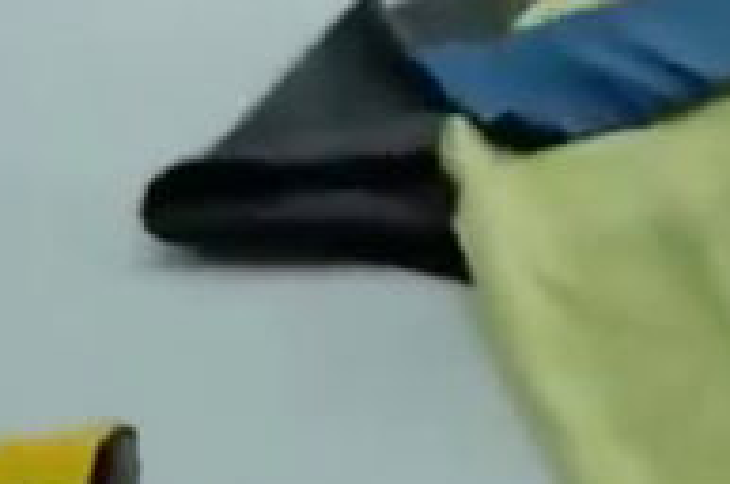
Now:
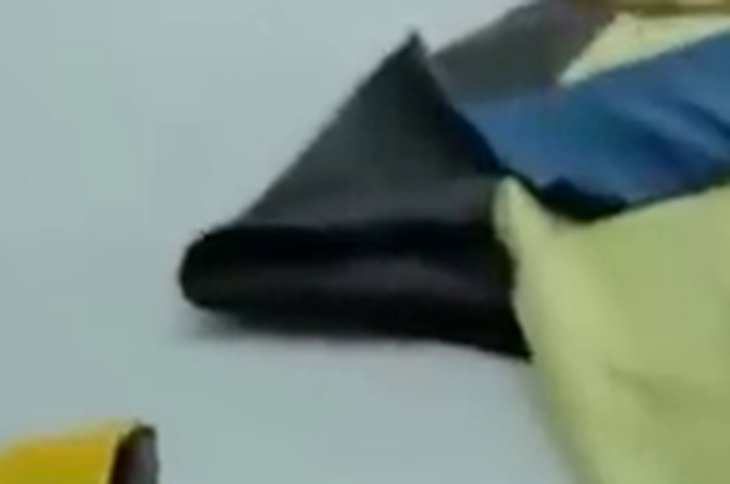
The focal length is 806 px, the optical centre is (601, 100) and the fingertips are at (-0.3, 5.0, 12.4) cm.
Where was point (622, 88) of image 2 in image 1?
[574, 33]
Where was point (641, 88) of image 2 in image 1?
[591, 33]
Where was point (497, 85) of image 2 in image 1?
[451, 32]
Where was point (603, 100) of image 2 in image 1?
[556, 44]
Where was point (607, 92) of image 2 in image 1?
[560, 37]
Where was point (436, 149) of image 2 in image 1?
[391, 91]
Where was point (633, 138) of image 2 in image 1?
[582, 77]
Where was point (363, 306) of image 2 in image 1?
[315, 235]
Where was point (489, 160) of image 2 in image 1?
[440, 100]
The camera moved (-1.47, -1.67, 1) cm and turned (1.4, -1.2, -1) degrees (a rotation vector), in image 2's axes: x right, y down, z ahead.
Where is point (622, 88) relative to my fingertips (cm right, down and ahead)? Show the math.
Match in image 1: (574, 33)
Lens distortion: small
With the camera's turn undone = (574, 33) rotated by (-1.4, 1.2, 1) degrees = (592, 53)
Disparity in y = 53 - 88 = -35 px
Pixels from centre = 53 - 100 = -47 px
Depth = (focal length * move down - pixels from centre * move ahead) / disparity = (806 * (-1.67) - (-47) * 1) / (-35) = (-1346.02 - (-47)) / (-35) = -1299.02 / (-35) = 37.1 cm
Right of the camera = (x - centre x) * depth / focal length = (622 - 601) * 37.1 / 806 = 1.0 cm
Down from the camera = (y - centre y) * depth / focal length = (88 - 100) * 37.1 / 806 = -0.6 cm
From the fingertips = (right, down, depth) - fingertips = (1.0, -0.6, 37.1) - (-0.3, 5.0, 12.4) = (1.3, -5.6, 24.7) cm
Between the fingers? no
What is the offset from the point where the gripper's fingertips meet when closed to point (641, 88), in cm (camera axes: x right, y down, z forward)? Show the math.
Match in image 1: (591, 33)
Lens distortion: small
With the camera's turn undone = (591, 33) rotated by (-1.4, 1.2, 1) degrees = (609, 53)
Disparity in y = 53 - 88 = -35 px
Pixels from centre = 53 - 100 = -47 px
Depth = (focal length * move down - pixels from centre * move ahead) / disparity = (806 * (-1.67) - (-47) * 1) / (-35) = (-1346.02 - (-47)) / (-35) = -1299.02 / (-35) = 37.1 cm
Right of the camera = (x - centre x) * depth / focal length = (641 - 601) * 37.1 / 806 = 1.8 cm
Down from the camera = (y - centre y) * depth / focal length = (88 - 100) * 37.1 / 806 = -0.6 cm
From the fingertips = (right, down, depth) - fingertips = (1.8, -0.6, 37.1) - (-0.3, 5.0, 12.4) = (2.1, -5.6, 24.7) cm
Between the fingers? no
